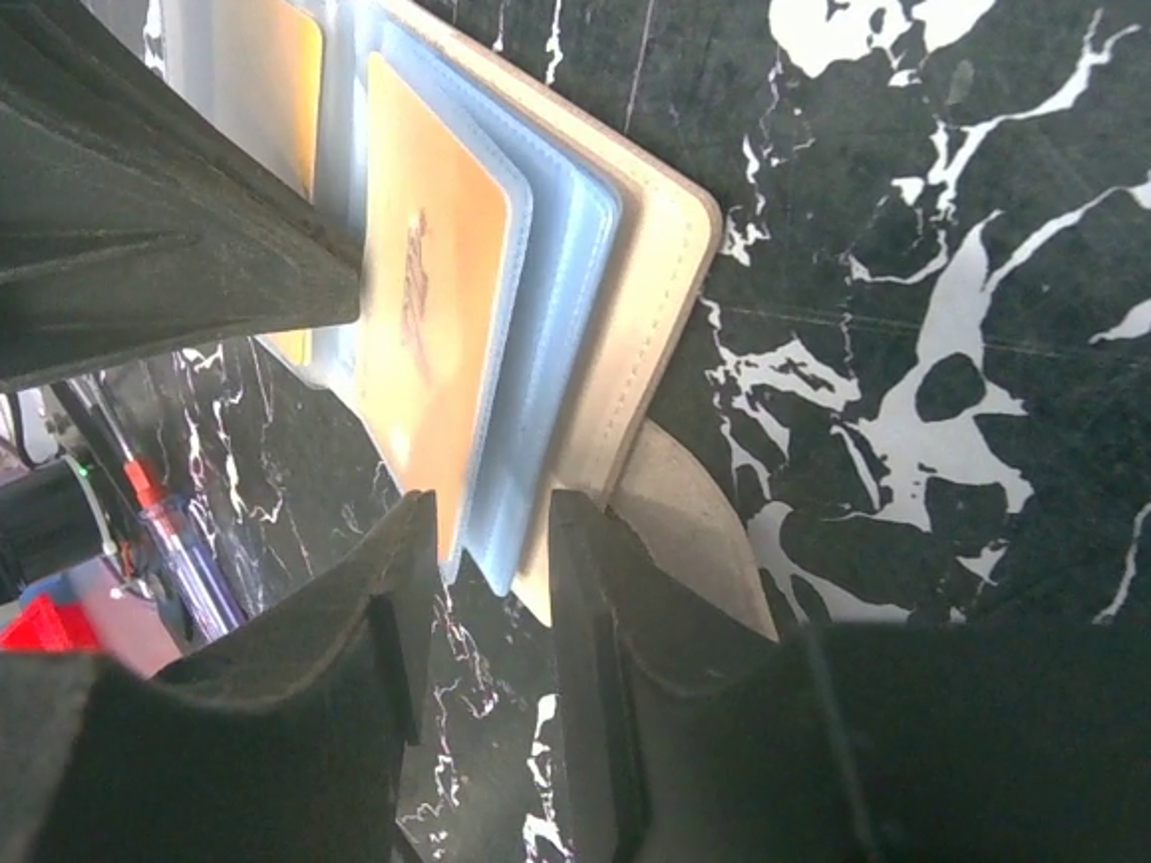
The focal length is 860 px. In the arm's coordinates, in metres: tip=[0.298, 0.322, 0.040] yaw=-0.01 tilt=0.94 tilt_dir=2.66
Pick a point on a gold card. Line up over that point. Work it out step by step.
Gold card: at (440, 227)
Spot straight below the gripper: (517, 468)
Gap right in the picture ~ -0.020 m
Gap up in the picture ~ 0.040 m
Picture right, in the arm's axes = (cos(yaw), sin(yaw)) = (cos(-0.01), sin(-0.01)) = (1.000, -0.010)
Picture up, in the arm's axes = (-sin(yaw), cos(yaw)) = (0.010, 1.000)
Move = gap right * picture right + gap up * picture up = -0.020 * (1.000, -0.010) + 0.040 * (0.010, 1.000) = (-0.020, 0.040) m
Goal = tip + move = (0.298, 0.322) + (-0.020, 0.040) = (0.278, 0.362) m
Distance to move = sqrt((-0.020)**2 + 0.040**2) = 0.045 m
Lined up already (within 0.02 m)? 0.045 >= 0.02, so no
